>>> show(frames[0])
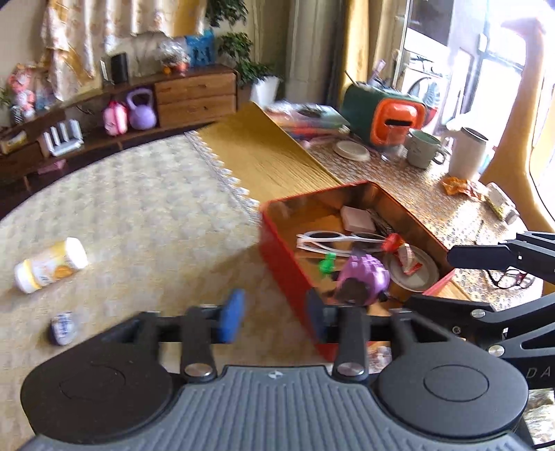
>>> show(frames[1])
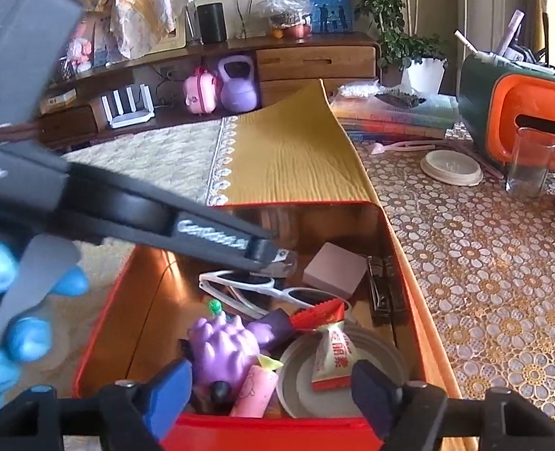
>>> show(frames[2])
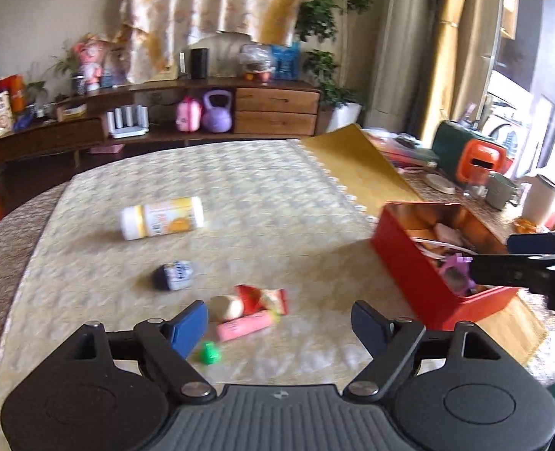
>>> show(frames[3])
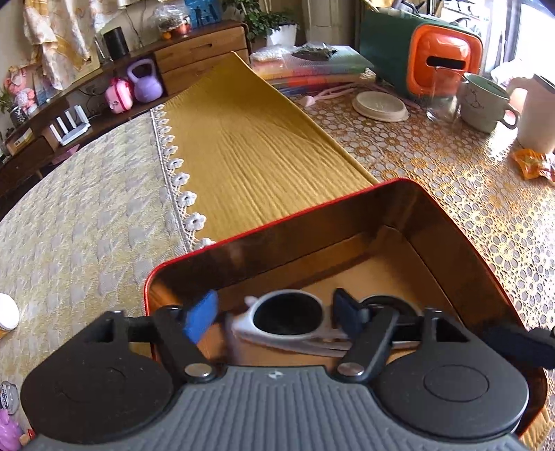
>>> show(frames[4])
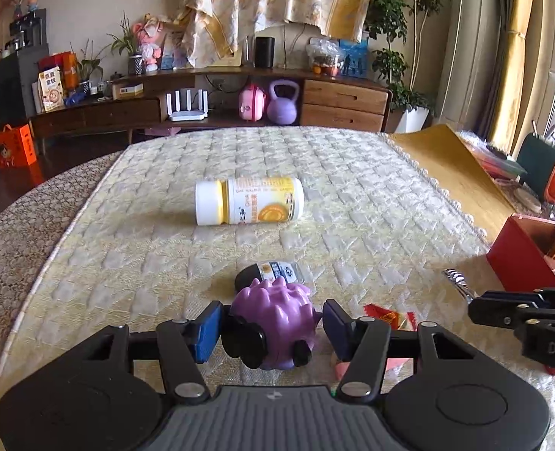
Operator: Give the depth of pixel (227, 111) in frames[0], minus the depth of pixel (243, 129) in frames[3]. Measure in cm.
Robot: 120.6 cm.
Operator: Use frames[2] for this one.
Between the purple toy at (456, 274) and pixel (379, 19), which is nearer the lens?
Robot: The purple toy at (456, 274).
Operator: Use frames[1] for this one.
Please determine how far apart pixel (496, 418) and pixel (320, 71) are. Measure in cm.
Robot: 164.5 cm.
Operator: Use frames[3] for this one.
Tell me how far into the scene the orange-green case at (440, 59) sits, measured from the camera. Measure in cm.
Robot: 26.7 cm.
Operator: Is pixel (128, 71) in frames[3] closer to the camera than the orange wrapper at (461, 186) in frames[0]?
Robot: No.
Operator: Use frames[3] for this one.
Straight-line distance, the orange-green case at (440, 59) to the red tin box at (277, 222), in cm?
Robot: 37.7 cm.
